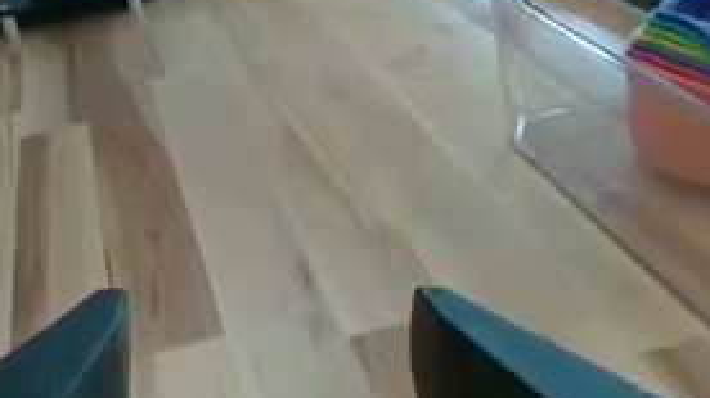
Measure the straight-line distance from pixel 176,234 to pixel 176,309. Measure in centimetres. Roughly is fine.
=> ~6 centimetres
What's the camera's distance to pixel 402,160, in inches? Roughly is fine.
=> ~17 inches
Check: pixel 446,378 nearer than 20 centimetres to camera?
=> yes
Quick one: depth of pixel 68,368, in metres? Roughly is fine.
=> ~0.08 metres
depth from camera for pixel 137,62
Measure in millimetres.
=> ~584 millimetres
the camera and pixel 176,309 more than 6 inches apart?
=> yes
